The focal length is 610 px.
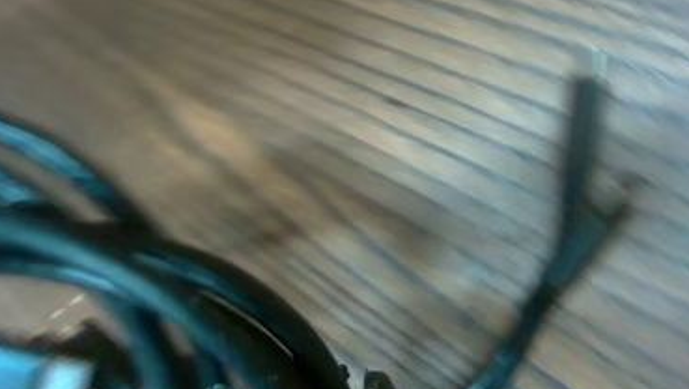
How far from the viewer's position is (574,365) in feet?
0.52

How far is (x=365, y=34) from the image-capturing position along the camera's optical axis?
0.601 ft

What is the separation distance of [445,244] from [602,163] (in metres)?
0.05

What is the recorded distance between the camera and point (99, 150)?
21.9 centimetres

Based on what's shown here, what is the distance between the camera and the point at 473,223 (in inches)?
6.63

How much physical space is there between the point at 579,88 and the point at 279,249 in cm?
9.9

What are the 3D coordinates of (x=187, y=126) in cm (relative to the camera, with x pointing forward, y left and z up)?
(20.5, 5.3, 2.3)

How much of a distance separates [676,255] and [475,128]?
0.198ft

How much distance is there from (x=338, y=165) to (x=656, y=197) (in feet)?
0.29

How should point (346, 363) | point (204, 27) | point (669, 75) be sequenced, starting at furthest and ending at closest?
point (204, 27), point (346, 363), point (669, 75)

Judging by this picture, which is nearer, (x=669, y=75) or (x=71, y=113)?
(x=669, y=75)

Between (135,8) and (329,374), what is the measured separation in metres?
0.17

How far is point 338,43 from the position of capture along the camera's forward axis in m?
0.19

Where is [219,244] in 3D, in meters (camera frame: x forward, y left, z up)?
(0.198, 0.041, -0.016)

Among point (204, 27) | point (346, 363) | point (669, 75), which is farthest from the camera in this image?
point (204, 27)

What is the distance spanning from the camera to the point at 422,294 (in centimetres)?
17.3

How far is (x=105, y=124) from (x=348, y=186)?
97 millimetres

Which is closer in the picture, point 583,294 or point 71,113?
point 583,294

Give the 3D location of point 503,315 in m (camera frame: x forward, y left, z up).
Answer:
(0.164, -0.043, -0.033)

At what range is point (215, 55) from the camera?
203mm

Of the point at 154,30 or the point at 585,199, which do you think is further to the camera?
the point at 154,30

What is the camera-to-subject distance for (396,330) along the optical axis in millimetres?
175

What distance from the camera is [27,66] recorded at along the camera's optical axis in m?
0.23
